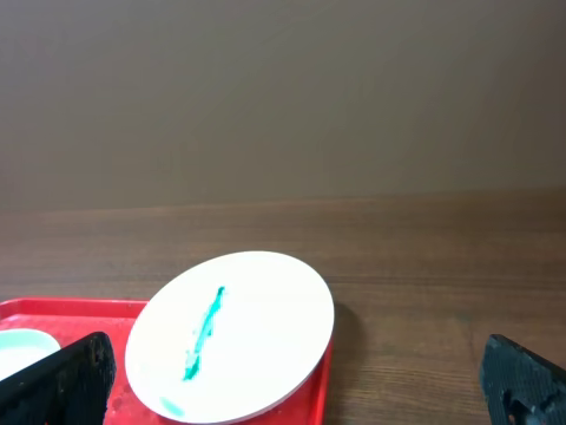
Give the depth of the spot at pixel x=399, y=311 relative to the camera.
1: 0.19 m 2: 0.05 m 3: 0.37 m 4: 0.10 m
3
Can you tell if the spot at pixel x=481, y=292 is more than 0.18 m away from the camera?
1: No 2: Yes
2
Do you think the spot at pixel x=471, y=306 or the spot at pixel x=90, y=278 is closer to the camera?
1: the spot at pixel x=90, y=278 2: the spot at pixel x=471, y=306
2
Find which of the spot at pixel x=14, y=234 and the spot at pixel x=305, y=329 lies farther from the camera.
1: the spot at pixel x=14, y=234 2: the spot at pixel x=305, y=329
1
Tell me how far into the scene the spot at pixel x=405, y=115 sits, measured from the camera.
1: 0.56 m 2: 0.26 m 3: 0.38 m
1
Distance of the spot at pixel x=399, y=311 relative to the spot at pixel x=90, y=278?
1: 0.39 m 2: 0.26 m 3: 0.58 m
1
